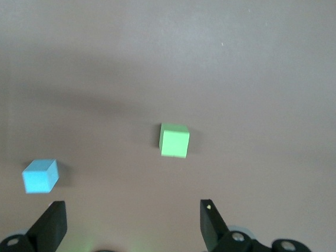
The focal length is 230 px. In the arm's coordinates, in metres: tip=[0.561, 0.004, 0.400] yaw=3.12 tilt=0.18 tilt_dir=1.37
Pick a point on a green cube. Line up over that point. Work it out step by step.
Green cube: pixel (173, 140)
Spot straight below the gripper: (147, 96)
Gap right in the image ≈ 0.059 m
Gap up in the image ≈ -0.092 m
Image right, in the arm's axes = (cos(yaw), sin(yaw)) = (cos(3.12), sin(3.12)) = (-1.000, 0.022)
Image up, in the arm's axes = (-sin(yaw), cos(yaw)) = (-0.022, -1.000)
Move = gap right × image right + gap up × image up = 0.059 × (-1.000, 0.022) + (-0.092) × (-0.022, -1.000) = (-0.057, 0.093) m
Target = tip + move = (0.561, 0.004) + (-0.057, 0.093) = (0.504, 0.097) m
Distance to move = √((-0.057)² + 0.093²) = 0.109 m
Lined up before the move (within 0.02 m)? 0.109 ≥ 0.02, so no
